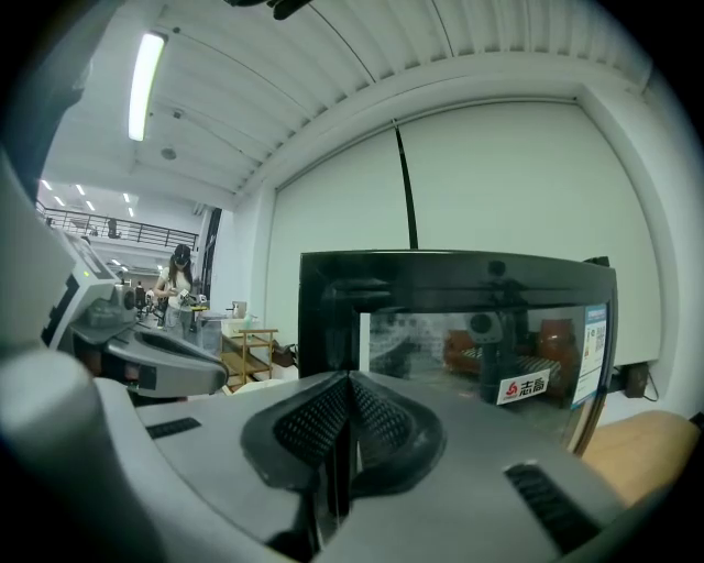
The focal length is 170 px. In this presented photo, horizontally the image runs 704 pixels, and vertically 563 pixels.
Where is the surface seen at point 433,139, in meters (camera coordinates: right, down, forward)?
(0.603, -1.093, 0.924)

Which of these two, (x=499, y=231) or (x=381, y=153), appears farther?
(x=381, y=153)

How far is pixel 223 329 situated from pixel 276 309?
23.61 inches

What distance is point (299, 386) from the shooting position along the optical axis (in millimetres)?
80

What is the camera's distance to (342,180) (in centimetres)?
135.0

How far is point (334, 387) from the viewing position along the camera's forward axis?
88mm

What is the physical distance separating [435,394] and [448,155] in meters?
1.390

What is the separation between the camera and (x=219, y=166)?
1.618m

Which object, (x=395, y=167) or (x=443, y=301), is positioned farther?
(x=395, y=167)

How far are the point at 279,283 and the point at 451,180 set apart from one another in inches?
71.68

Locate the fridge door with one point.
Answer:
(468,320)

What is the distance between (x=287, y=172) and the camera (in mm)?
1711

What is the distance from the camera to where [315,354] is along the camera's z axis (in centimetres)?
10.7

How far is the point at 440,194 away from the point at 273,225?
188.4cm

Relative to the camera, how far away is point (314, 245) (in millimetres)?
1497

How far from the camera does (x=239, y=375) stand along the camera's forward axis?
1154mm

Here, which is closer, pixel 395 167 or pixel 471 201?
pixel 471 201

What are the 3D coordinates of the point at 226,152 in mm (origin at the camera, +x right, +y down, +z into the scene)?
(-1579, -1671, 1436)
